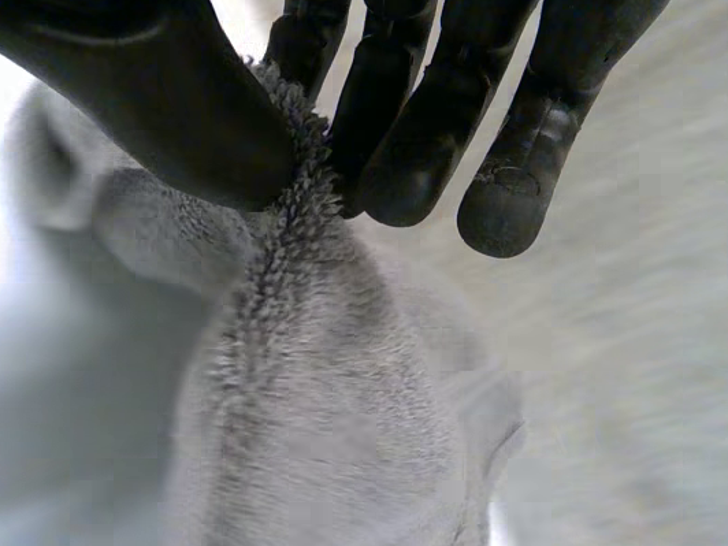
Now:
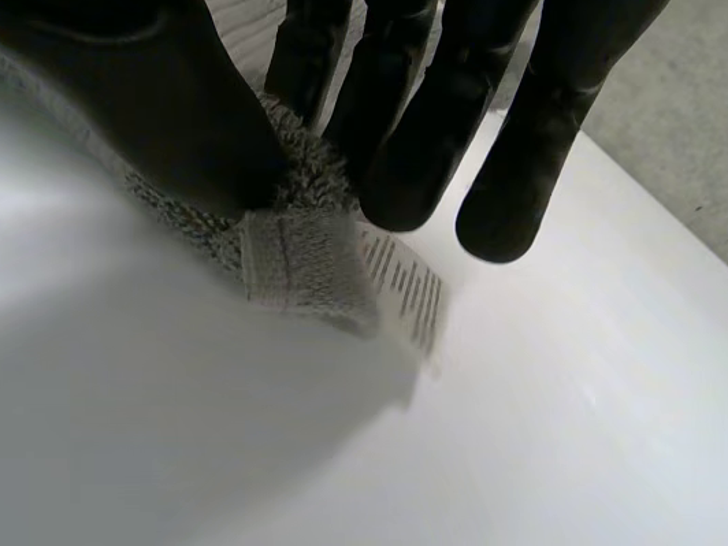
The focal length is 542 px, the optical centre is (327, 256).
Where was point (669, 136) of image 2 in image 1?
[524, 463]
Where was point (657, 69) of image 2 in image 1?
[529, 411]
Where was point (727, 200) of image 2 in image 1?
[549, 530]
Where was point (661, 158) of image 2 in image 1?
[514, 476]
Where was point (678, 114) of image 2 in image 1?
[534, 451]
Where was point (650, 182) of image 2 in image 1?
[501, 491]
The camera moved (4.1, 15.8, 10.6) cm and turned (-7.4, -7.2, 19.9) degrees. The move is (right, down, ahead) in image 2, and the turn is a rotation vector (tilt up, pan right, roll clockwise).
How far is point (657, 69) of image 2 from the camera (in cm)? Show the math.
Match in image 1: (529, 411)
Lens distortion: small
With the camera's turn undone = (529, 411) rotated by (7.4, 7.2, -19.9) degrees = (636, 254)
Shift in y = 254 − 69 = 185 px
Pixels from centre = 254 − 256 = -2 px
Depth = (focal length × move down − pixels from centre × move ahead) ÷ shift = (542 × 15.8 − (-2) × 10.6) ÷ 185 = (8563.6 − (-21.2)) ÷ 185 = 8584.8 ÷ 185 = 46.4 cm
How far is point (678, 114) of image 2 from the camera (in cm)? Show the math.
Match in image 1: (534, 451)
Lens distortion: small
With the camera's turn undone = (534, 451) rotated by (7.4, 7.2, -19.9) degrees = (653, 291)
Shift in y = 291 − 114 = 177 px
Pixels from centre = 291 − 256 = 35 px
Depth = (focal length × move down − pixels from centre × move ahead) ÷ shift = (542 × 15.8 − 35 × 10.6) ÷ 177 = (8563.6 − 371) ÷ 177 = 8192.6 ÷ 177 = 46.3 cm
